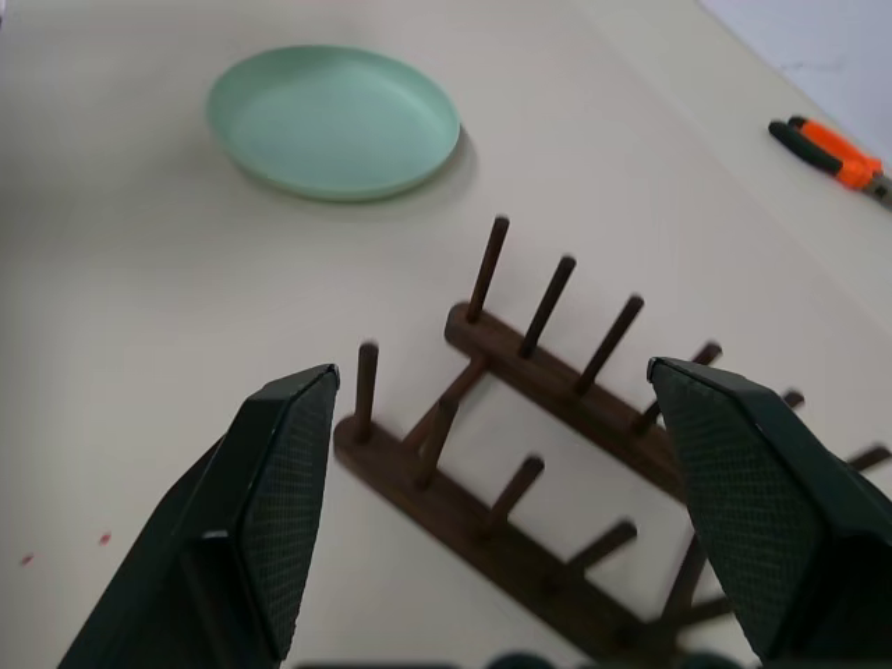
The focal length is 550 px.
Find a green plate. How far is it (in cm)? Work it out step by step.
Position in the image: (342, 124)
Endpoints: (209, 123), (459, 123)
Apparent size = 459 − 209 = 250 px
Real size ≈ 18.6 cm
Depth = focal length × real size / apparent size = 550 × 18.6 / 250 = 40.9 cm
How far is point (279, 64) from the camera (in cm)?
44.4
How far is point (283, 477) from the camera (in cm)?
7.4
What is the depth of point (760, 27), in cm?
61.6
